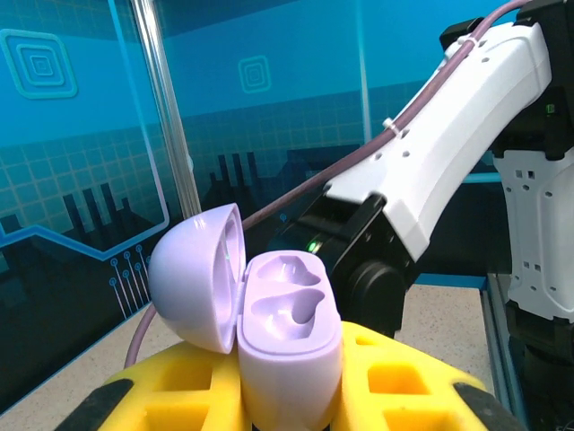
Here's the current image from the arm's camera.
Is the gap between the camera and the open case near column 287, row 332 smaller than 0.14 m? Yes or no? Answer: Yes
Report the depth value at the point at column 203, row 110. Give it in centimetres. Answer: About 87.7 cm
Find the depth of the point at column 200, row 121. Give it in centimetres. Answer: About 88.9 cm
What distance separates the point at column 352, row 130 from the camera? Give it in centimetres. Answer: About 74.7 cm
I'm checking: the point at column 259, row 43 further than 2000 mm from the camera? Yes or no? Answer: No
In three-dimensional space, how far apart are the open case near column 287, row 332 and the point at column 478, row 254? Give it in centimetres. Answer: About 77.3 cm
